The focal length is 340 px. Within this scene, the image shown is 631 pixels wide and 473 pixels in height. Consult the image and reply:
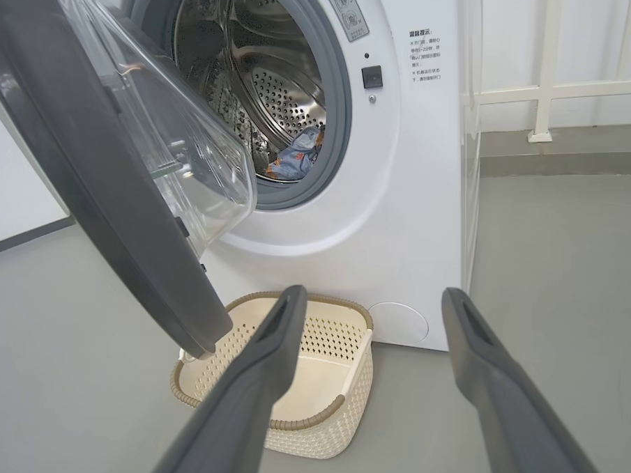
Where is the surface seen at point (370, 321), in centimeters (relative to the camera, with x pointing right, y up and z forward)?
(8.1, -12.4, 48.9)

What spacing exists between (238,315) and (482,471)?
0.43m

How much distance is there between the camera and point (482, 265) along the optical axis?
0.71 m

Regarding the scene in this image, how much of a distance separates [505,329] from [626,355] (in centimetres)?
17.8

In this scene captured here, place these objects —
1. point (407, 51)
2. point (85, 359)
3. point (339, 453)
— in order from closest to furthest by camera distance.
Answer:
point (407, 51)
point (339, 453)
point (85, 359)

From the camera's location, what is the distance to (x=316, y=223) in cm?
51.6

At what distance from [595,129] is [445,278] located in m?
0.99

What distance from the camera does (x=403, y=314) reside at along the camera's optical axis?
1.714ft

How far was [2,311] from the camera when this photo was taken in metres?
1.11

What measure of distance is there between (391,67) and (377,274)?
277 mm

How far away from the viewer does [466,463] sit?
407 millimetres

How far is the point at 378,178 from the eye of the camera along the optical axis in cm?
42.6

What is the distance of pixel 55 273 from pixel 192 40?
41.04 inches

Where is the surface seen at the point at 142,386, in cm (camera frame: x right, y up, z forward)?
(-32.7, -28.8, 69.4)

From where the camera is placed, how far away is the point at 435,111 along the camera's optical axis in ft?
1.11

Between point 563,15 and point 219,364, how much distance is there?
1.20 meters

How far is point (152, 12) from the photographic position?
0.43m

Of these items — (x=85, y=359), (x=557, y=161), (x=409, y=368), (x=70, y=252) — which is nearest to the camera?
(x=409, y=368)

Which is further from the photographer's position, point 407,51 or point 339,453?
point 339,453

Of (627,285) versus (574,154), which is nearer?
(627,285)

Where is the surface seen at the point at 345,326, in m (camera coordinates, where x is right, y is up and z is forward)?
(0.050, -0.148, 0.559)

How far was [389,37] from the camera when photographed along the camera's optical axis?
0.33 metres

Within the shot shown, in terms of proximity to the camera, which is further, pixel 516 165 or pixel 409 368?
pixel 516 165
